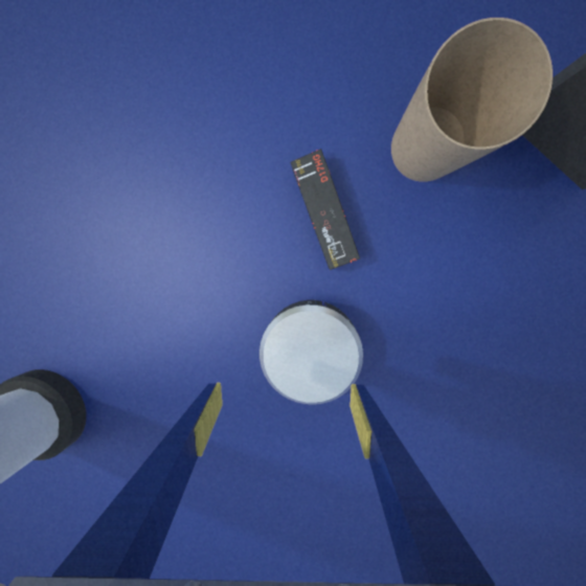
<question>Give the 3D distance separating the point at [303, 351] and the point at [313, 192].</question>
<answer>12.6 centimetres.</answer>
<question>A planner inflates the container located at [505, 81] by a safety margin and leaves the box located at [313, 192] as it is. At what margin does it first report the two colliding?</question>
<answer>5.4 centimetres.</answer>
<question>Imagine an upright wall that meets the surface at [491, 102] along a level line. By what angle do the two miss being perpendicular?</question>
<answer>87°.</answer>
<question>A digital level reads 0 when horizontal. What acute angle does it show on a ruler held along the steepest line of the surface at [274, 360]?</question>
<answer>0°.</answer>
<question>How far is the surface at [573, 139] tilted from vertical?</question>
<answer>0°.</answer>
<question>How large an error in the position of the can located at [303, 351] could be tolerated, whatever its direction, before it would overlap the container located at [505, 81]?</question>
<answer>12.2 centimetres.</answer>
